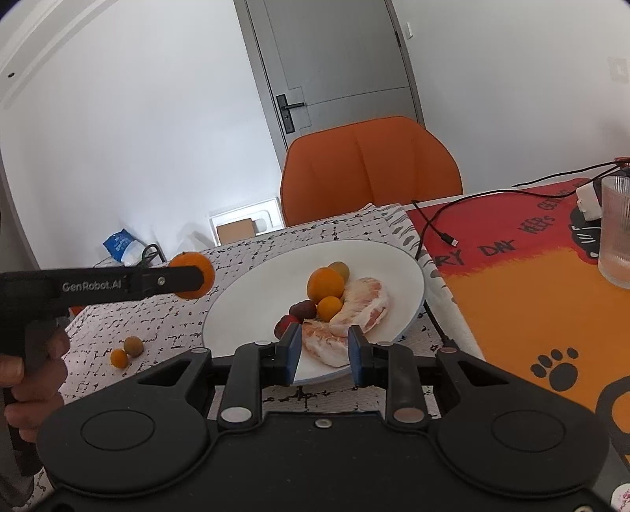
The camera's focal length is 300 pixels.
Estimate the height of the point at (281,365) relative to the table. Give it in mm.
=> 111 millimeters
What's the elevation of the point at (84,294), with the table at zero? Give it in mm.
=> 145 millimeters
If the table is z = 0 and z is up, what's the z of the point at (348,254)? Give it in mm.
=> 31 millimeters
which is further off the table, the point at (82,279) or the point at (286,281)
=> the point at (82,279)
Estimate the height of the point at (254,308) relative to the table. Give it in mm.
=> 16 millimeters
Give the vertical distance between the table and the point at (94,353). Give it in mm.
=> 0 millimeters
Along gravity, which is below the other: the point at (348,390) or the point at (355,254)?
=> the point at (348,390)
